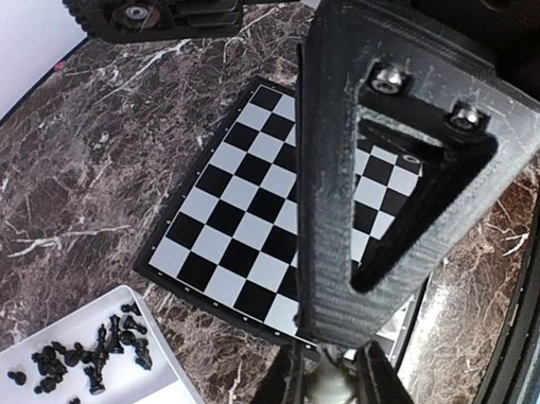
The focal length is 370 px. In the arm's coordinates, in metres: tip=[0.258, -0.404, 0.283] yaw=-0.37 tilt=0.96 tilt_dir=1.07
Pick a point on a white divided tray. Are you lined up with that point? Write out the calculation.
White divided tray: at (162, 390)
Where the gripper would land if it went straight down: (330, 356)
Error right in the image ~ -0.117 m
Error up in the image ~ -0.045 m
Image right, in the arm's axes = (cos(yaw), sin(yaw)) = (cos(-0.37), sin(-0.37)) = (0.932, -0.362)
Image up, in the arm's axes = (-sin(yaw), cos(yaw)) = (0.362, 0.932)
Move = error right * image right + error up * image up = -0.117 * (0.932, -0.362) + (-0.045) * (0.362, 0.932) = (-0.125, 0.000) m
New position = tip + move = (0.258, -0.404) + (-0.125, 0.000) = (0.133, -0.404) m
Distance to move = sqrt((-0.125)**2 + 0.000**2) = 0.125 m
Lined up (within 0.02 m)? 0.125 >= 0.02, so no
